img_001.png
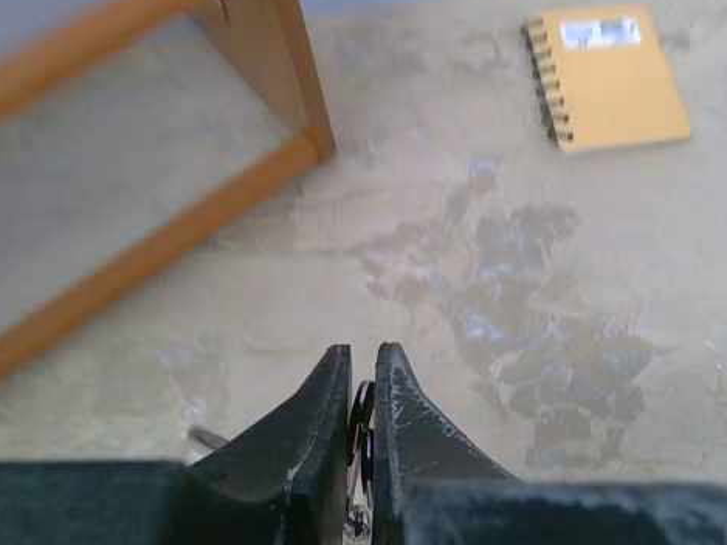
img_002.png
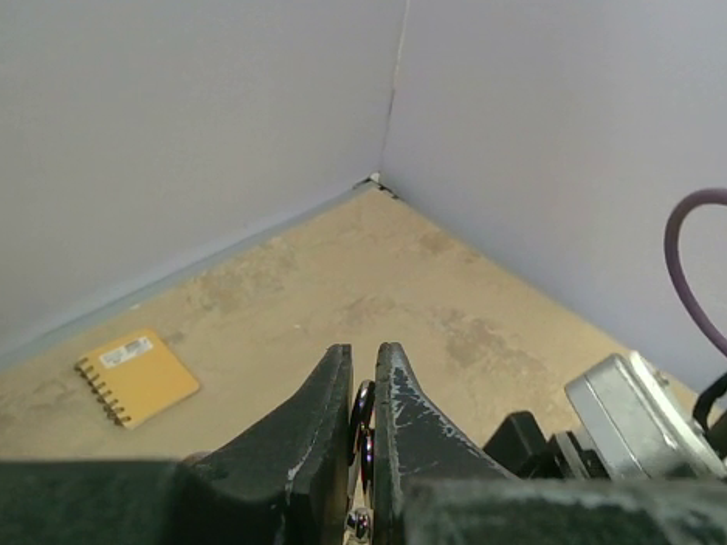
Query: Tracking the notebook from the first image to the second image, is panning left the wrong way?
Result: no
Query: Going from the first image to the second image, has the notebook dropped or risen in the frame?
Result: dropped
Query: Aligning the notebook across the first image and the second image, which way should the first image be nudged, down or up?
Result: down
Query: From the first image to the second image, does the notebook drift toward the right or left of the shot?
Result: left
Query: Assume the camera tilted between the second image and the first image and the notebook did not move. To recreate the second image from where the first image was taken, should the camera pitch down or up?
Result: up
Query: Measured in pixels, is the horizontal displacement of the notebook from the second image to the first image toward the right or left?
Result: right
